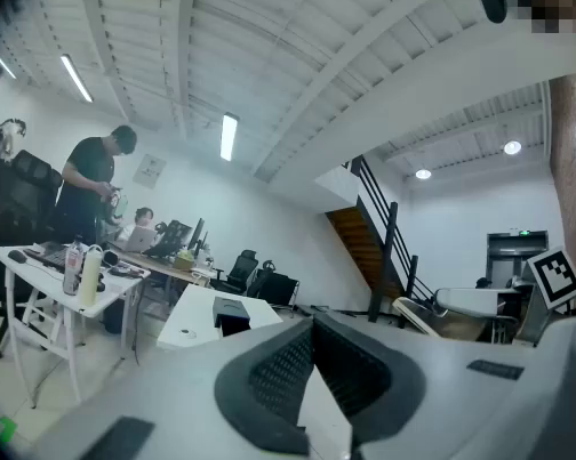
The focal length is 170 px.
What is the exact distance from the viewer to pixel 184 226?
1.822 metres

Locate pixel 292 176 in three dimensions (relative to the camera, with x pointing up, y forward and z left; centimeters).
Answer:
(109.8, 345.4, -6.6)

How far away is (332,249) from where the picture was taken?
17.963ft

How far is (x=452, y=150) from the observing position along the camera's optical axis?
4.200 metres

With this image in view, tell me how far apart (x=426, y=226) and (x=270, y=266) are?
20.830 ft

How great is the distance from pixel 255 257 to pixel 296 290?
133.0 centimetres

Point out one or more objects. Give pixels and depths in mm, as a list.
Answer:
- container [229,312]: 825 mm

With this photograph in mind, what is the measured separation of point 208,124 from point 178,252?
6.576 ft

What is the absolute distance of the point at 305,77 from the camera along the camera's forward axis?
165.3 centimetres

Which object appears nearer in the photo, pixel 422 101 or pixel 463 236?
pixel 422 101

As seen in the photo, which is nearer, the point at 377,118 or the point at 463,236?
the point at 377,118

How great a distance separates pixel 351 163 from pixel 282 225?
2438 mm

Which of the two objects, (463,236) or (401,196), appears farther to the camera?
(401,196)

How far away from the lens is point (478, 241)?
3703mm

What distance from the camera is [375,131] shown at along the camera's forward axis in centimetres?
162.5

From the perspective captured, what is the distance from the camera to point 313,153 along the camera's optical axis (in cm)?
260.5

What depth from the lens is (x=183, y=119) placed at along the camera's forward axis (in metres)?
2.798

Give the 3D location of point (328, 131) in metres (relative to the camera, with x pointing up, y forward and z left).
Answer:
(1.408, 2.216, -0.541)
